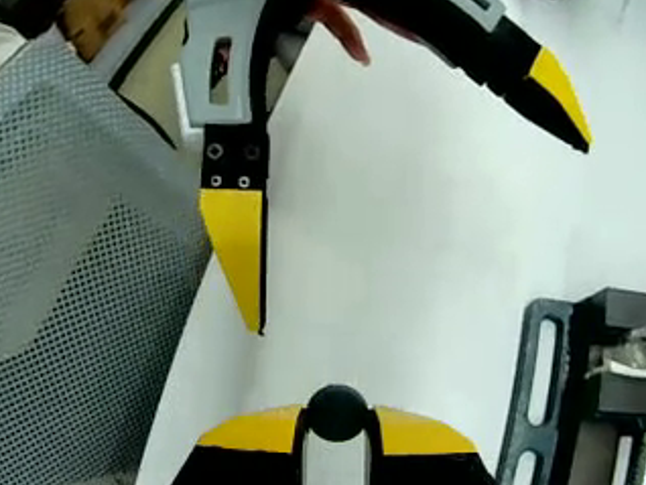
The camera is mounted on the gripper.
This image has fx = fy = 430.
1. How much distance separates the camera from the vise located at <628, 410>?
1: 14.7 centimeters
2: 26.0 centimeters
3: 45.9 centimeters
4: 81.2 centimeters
1
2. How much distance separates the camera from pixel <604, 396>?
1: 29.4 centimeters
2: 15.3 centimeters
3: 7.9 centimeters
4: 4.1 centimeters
2
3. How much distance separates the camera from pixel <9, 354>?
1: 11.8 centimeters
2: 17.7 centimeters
2
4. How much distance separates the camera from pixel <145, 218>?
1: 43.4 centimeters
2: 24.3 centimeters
2
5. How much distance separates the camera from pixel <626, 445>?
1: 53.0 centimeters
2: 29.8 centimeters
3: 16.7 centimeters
3
